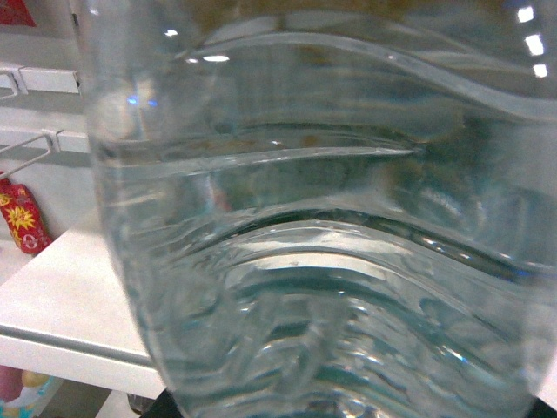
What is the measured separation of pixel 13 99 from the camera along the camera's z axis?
55.8 centimetres

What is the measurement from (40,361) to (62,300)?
5.5 centimetres

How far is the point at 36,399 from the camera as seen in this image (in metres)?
0.458

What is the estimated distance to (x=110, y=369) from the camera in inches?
11.25

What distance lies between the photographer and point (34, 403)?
0.455m

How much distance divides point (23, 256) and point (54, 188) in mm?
183

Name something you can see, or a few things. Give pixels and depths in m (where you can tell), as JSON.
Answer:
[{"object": "water bottle", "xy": [331, 245]}, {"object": "white shelf", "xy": [61, 305], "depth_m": 0.324}]

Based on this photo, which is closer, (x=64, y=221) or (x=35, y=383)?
(x=35, y=383)

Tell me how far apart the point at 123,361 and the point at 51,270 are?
152mm

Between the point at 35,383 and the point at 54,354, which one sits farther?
the point at 35,383

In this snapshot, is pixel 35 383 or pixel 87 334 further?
pixel 35 383

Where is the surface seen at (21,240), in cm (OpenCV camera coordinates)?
(-54.5, 4.9, 71.3)

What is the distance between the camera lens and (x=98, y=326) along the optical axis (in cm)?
30.6

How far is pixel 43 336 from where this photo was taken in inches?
11.70

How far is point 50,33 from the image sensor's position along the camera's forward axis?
49.6 cm

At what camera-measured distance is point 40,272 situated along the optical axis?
0.361 m

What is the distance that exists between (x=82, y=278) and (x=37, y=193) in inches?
17.19

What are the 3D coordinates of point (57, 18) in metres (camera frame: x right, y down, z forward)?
(-0.319, -0.280, 0.485)
